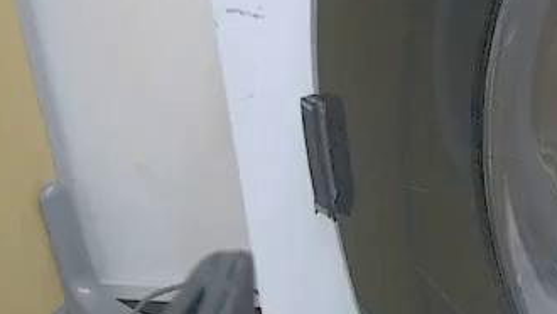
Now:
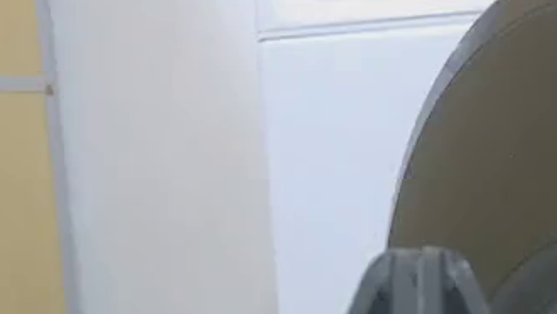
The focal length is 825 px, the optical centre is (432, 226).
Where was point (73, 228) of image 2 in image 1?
out of view
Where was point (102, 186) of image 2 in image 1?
out of view
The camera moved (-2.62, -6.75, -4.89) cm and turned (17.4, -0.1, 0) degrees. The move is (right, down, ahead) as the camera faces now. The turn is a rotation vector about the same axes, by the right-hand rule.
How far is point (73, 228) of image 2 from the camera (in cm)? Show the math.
Match in image 1: out of view, so can't triangulate
Estimated depth ~ 109.0 cm
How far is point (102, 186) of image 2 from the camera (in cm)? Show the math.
Match in image 1: out of view, so can't triangulate
Estimated depth ~ 107.1 cm
